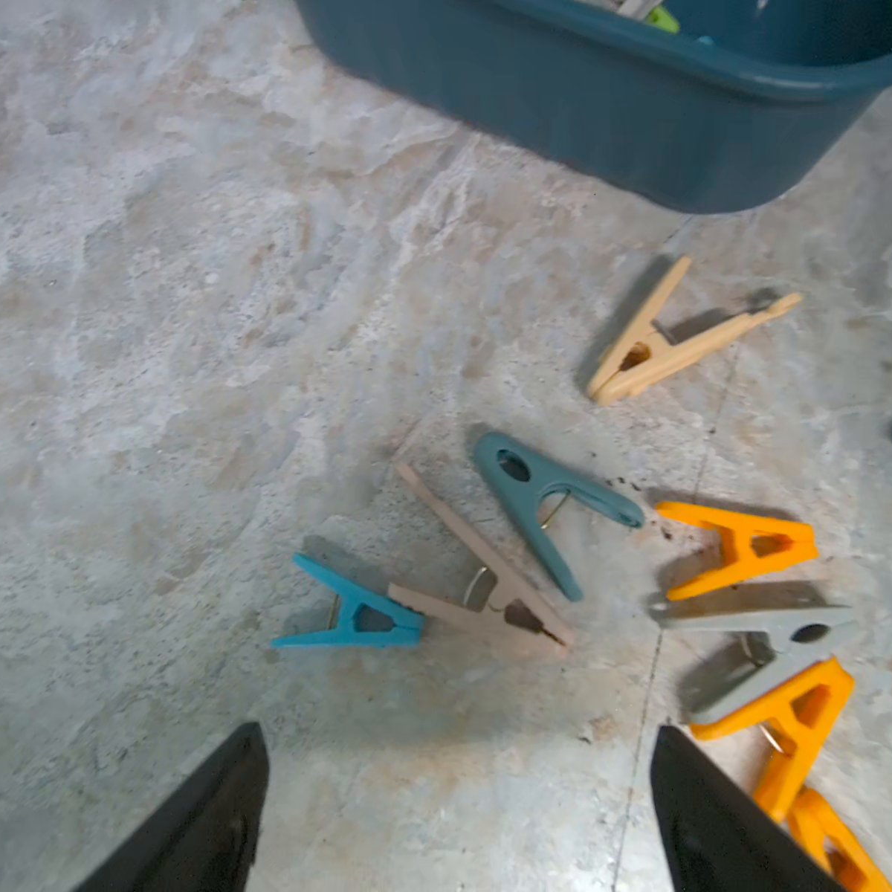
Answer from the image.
(1) To spot the orange peg at pixel (x=786, y=537) near the end of an edge-to-edge sweep of the photo, should the sweep begin at the right or left edge?
Solution: Left
(2) Sliding the orange peg at pixel (x=786, y=537) away from the blue peg at pixel (x=523, y=475)? Push it right or left, as the camera sees it?
Solution: Right
